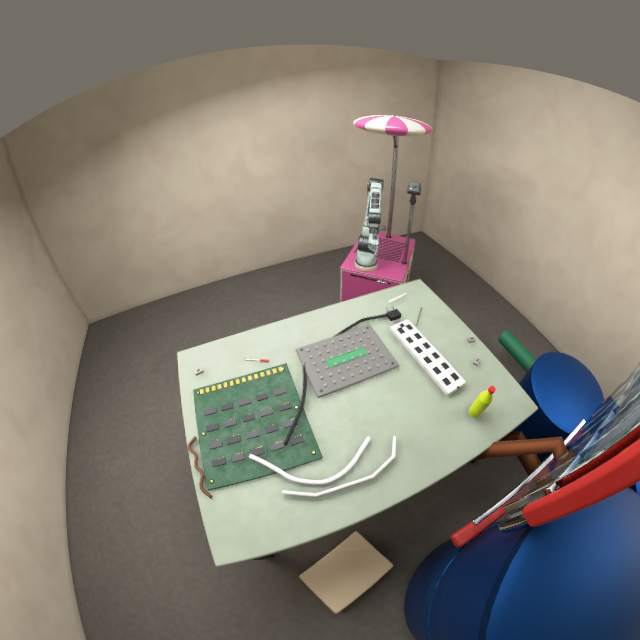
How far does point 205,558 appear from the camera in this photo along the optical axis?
133.4 centimetres

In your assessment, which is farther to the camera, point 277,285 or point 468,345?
point 277,285

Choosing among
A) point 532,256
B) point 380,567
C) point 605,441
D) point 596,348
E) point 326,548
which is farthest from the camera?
point 532,256

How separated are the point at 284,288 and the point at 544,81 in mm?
3444

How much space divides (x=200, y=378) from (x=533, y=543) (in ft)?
5.33

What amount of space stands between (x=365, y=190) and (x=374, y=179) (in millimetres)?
1463

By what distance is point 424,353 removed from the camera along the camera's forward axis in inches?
58.94

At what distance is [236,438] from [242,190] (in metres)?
2.48

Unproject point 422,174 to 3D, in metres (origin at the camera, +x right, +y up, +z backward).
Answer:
(1.363, 1.935, -3.432)

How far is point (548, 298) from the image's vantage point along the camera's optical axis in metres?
2.37

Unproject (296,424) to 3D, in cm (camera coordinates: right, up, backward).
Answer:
(-10.5, -46.9, -126.4)

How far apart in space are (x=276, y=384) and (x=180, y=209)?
2246 millimetres

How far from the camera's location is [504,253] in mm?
2785

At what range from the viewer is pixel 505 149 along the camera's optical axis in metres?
2.23

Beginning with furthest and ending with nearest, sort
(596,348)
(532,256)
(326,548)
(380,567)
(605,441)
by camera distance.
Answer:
(532,256) > (596,348) > (326,548) > (380,567) > (605,441)

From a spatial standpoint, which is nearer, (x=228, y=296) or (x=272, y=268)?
(x=228, y=296)

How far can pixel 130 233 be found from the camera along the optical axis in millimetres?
2549

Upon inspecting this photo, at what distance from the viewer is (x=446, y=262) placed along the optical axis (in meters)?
3.49

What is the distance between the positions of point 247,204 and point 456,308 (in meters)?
2.47

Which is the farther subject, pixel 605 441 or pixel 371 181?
pixel 371 181

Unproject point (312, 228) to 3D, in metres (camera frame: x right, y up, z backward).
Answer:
(-0.090, 1.097, -3.420)

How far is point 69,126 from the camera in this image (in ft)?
5.13

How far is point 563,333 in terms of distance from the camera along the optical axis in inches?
89.34
